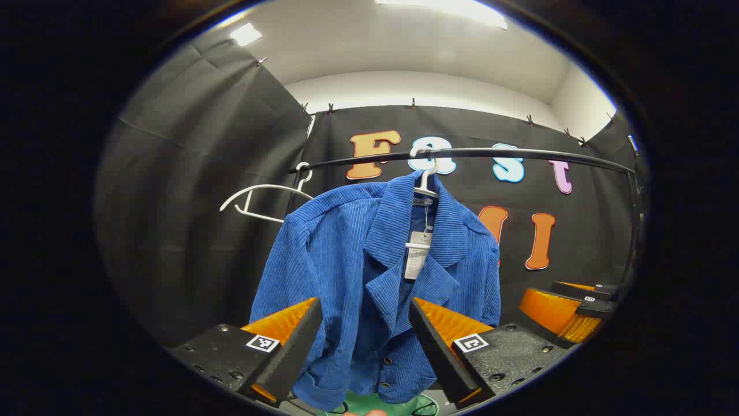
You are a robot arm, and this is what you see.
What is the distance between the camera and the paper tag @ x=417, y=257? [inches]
11.7 in
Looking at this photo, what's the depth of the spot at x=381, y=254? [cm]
23.2 cm
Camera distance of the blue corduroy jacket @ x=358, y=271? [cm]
22.2 cm
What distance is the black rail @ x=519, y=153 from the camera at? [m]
0.213 m
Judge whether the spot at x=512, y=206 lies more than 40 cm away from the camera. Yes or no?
yes
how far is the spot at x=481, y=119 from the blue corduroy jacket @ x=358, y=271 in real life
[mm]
1126 mm
